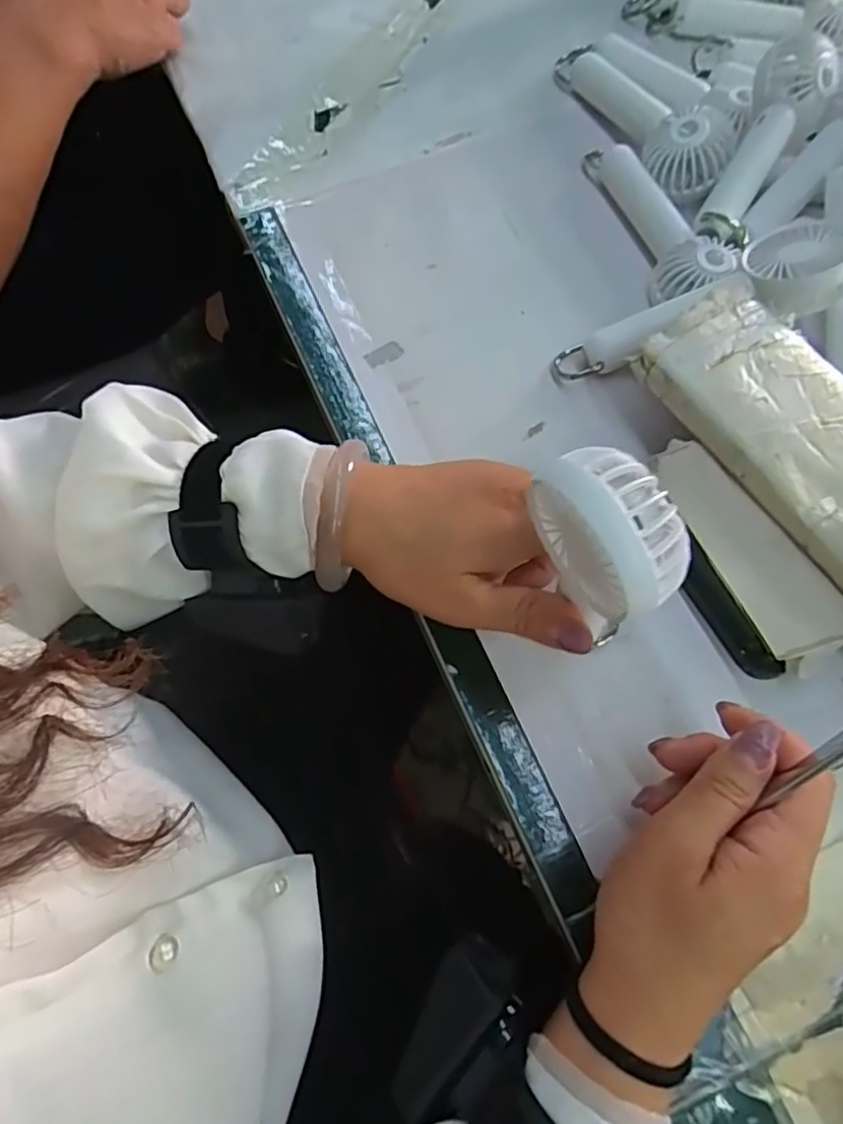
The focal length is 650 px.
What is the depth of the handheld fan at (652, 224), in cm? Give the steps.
Opposite edges: (623, 144), (697, 290)
Real size ~ 10.7 cm
Size in the image = sqrt((697 - 623)**2 + (290 - 144)**2) = 164 px
Distance from the camera = focal length * real size / size in the image = 650 * 10.7 / 164 = 42.4 cm
